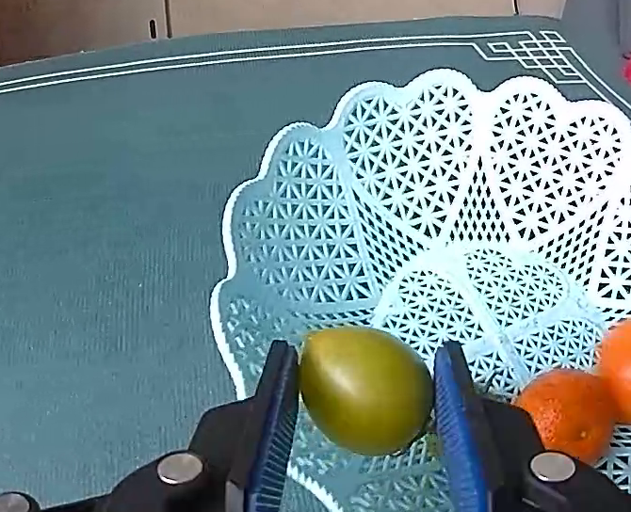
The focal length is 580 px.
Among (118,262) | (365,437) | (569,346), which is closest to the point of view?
(365,437)

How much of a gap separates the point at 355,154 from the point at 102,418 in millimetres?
152

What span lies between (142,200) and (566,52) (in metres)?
0.34

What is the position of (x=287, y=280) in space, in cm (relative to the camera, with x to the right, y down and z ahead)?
(-1.1, 0.9, 22.1)

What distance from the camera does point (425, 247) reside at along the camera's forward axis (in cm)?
26.1

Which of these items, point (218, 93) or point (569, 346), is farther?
point (218, 93)

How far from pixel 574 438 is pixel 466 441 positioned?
11.2cm

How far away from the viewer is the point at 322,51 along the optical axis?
0.39 metres

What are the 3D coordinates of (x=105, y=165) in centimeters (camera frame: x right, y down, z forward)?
(-11.7, -4.9, 30.4)

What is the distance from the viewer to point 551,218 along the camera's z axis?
261 mm

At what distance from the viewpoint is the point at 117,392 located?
217 mm

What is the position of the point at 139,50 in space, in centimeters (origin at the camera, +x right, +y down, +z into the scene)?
(-13.1, -14.8, 39.2)

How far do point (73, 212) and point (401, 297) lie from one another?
16.9 centimetres

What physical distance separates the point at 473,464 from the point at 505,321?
16.8cm

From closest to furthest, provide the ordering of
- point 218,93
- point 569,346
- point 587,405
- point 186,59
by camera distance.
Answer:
point 587,405 → point 569,346 → point 218,93 → point 186,59

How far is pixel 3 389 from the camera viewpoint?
0.21 m

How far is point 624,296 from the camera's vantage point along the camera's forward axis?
0.24 meters

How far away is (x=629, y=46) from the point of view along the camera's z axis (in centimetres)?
131.8

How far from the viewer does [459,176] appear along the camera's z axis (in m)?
0.27

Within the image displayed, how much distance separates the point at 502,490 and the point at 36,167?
0.30 meters

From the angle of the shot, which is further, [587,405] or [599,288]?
[599,288]

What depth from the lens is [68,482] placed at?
0.19m

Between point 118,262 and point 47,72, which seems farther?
point 47,72
